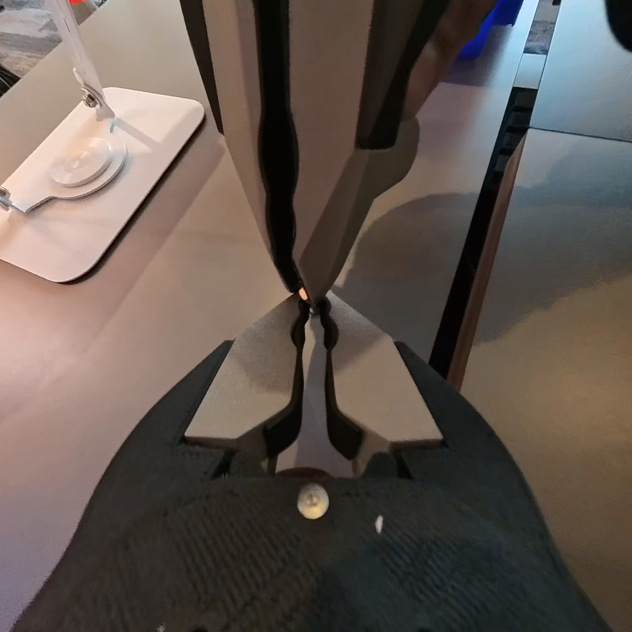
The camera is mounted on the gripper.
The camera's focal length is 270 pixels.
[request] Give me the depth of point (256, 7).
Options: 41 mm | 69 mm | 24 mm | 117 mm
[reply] 69 mm
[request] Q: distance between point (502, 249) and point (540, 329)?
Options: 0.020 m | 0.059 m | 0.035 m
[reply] 0.059 m
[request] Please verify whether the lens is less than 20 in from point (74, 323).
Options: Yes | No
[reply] Yes
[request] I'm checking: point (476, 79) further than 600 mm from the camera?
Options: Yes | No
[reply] No
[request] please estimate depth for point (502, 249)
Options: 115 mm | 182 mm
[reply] 182 mm
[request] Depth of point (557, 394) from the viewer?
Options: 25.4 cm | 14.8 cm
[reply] 14.8 cm
